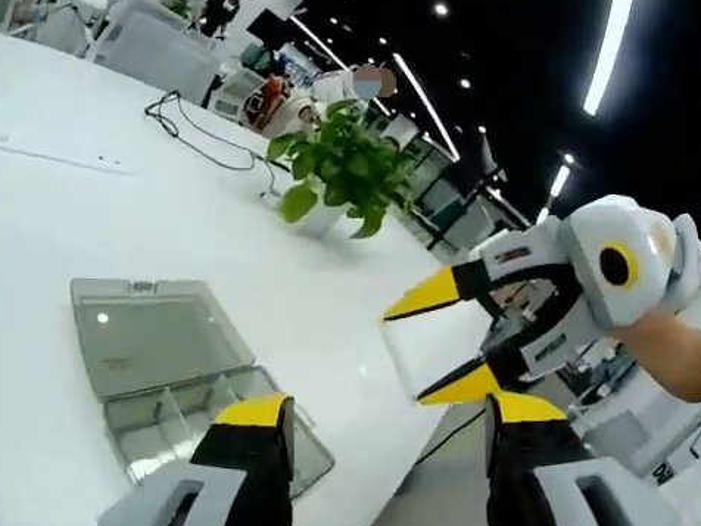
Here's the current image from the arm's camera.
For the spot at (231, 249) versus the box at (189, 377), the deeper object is the spot at (231, 249).
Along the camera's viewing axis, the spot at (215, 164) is 660 mm out.
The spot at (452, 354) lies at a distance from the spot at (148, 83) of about 1268 mm.
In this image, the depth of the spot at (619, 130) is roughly 2063 mm.
